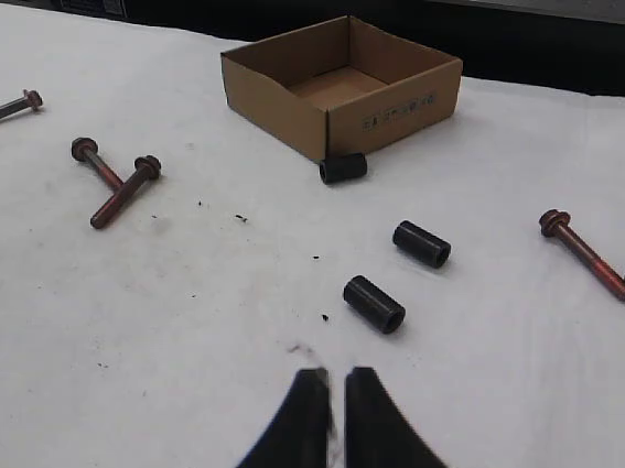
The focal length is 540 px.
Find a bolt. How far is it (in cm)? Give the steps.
Location: (555, 220)
Edges: (544, 214), (624, 282)
Span in pixels = √((624 − 544)² + (282 − 214)²) = 105 px
Physical span ≈ 6.2 cm
Depth = focal length × physical span / span in pixels = 540 × 6.2 / 105 = 31.9 cm
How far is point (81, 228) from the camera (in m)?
0.346
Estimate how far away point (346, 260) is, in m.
0.331
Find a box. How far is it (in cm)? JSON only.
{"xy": [337, 87], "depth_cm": 51.2}
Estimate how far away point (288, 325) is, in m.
0.291
